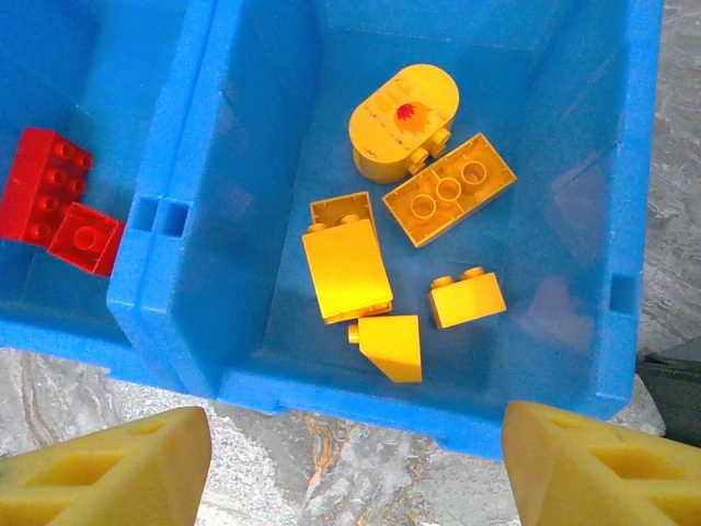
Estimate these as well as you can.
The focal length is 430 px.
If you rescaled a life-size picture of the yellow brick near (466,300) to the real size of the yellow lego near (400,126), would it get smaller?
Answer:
no
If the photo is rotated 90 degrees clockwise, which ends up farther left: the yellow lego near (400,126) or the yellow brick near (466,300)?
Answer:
the yellow brick
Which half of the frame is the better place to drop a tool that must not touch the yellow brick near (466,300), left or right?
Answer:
left
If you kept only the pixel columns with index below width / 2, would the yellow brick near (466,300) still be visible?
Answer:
no
